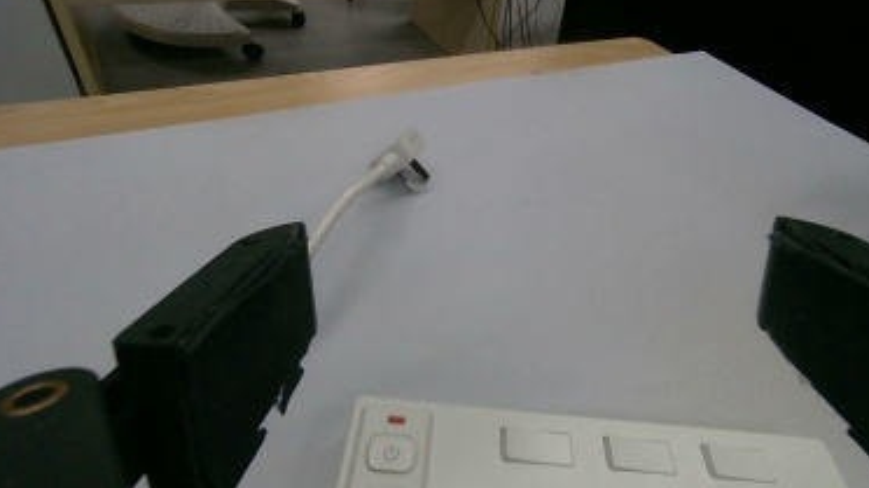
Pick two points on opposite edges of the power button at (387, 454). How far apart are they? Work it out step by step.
Physical size ≈ 1.8 cm
Endpoints: (367, 454), (414, 454)
Size in pixels = 414 - 367 = 47 px
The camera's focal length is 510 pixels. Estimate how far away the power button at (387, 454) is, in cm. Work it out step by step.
Depth = focal length · physical size / size in pixels = 510 · 1.8 / 47 = 19.5 cm
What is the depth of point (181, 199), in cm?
31.5
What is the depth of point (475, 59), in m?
0.574
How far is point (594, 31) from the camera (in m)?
1.332
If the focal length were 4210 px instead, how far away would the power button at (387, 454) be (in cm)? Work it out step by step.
Depth = focal length · physical size / size in pixels = 4210 · 1.8 / 47 = 161.2 cm
